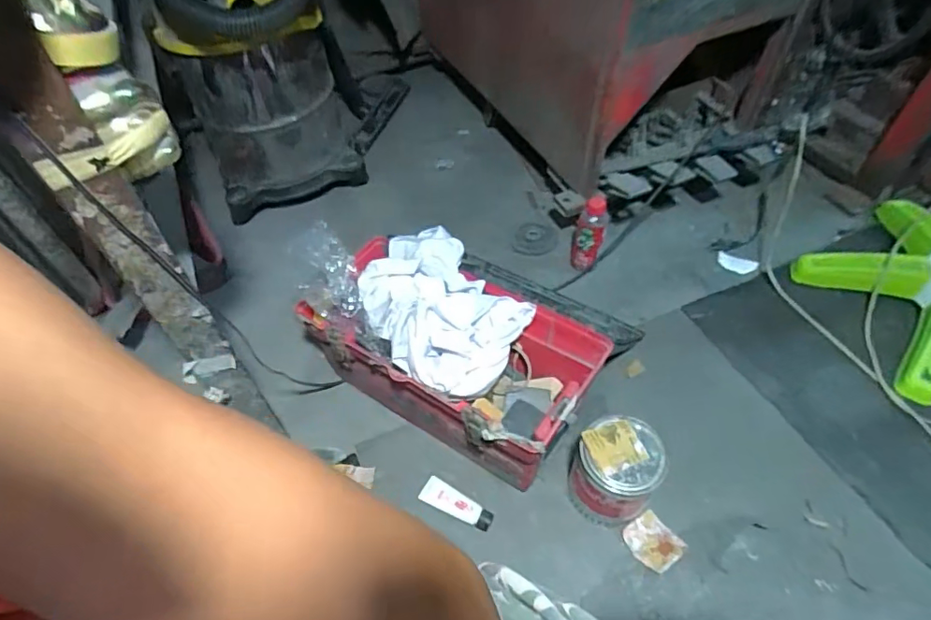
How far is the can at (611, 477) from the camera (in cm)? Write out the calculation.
Edges: (617, 416), (618, 524)
Actual size ≈ 14.2 cm
Apparent size = √((618 − 617)² + (524 − 416)²) = 108 px
Focal length ≈ 530 px
Distance from the camera = focal length × actual size / apparent size = 530 × 14.2 / 108 = 69.7 cm
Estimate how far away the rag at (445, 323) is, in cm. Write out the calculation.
Edges: (366, 263), (499, 379)
Actual size ≈ 26.8 cm
Apparent size = √((499 − 366)² + (379 − 263)²) = 176 px
Distance from the camera = focal length × actual size / apparent size = 530 × 26.8 / 176 = 80.7 cm
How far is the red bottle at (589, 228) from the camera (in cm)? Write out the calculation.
Edges: (599, 193), (579, 272)
Actual size ≈ 15.1 cm
Apparent size = √((599 − 579)² + (272 − 193)²) = 81 px
Distance from the camera = focal length × actual size / apparent size = 530 × 15.1 / 81 = 98.8 cm
